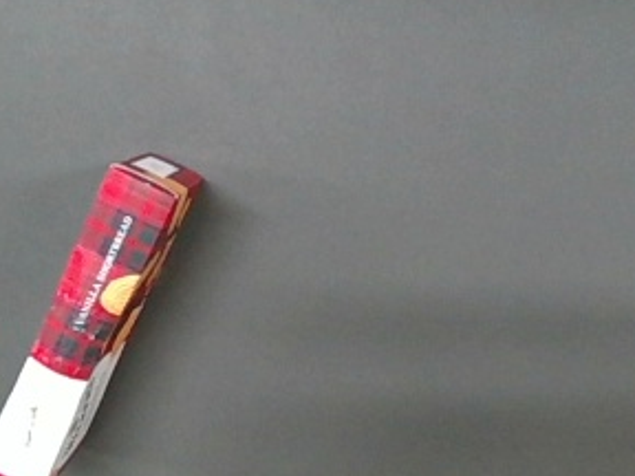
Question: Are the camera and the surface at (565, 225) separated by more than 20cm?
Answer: yes

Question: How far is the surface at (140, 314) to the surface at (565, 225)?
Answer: approx. 28.8cm

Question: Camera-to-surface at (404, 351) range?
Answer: approx. 56.9cm

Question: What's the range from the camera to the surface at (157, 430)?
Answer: approx. 57.8cm

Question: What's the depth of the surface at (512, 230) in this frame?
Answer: approx. 55.7cm

